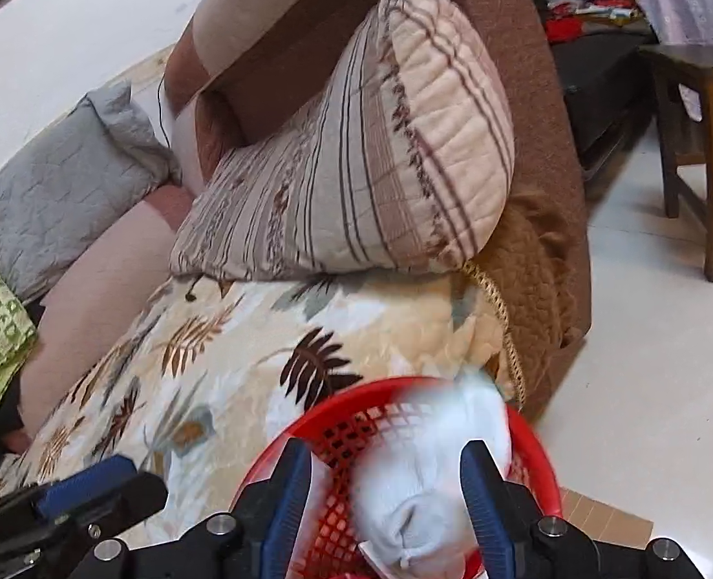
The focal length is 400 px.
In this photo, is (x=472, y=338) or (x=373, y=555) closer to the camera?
(x=373, y=555)

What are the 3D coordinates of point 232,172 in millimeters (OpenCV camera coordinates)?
(-265, -255, 797)

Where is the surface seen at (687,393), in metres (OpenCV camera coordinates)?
(0.576, 0.159, 0.496)

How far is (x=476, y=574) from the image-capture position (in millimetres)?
190

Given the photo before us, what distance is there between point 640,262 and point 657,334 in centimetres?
24.1

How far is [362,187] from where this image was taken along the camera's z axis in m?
0.336

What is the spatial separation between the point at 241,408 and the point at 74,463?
37.0 cm

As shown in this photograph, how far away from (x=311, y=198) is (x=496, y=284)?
209 millimetres

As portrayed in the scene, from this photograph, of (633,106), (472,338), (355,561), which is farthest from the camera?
(633,106)

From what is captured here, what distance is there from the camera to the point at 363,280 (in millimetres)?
401

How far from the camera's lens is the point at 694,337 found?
1.850 feet

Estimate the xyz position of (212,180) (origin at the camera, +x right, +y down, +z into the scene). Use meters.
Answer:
(-0.334, -0.261, 0.863)

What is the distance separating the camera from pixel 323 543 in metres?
0.262

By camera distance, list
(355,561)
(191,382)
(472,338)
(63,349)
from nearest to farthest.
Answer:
(355,561) < (472,338) < (191,382) < (63,349)

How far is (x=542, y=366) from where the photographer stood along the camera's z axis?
416 millimetres

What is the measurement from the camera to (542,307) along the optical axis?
391mm

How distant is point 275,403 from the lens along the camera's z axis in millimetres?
317

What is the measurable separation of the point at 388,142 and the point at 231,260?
38.3 centimetres

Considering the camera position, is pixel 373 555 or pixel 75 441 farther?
pixel 75 441

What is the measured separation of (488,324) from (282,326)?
0.202m

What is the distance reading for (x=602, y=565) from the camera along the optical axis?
5.5 centimetres

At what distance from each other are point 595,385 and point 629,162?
1.001 meters

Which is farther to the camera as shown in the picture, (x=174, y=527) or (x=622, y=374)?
(x=622, y=374)
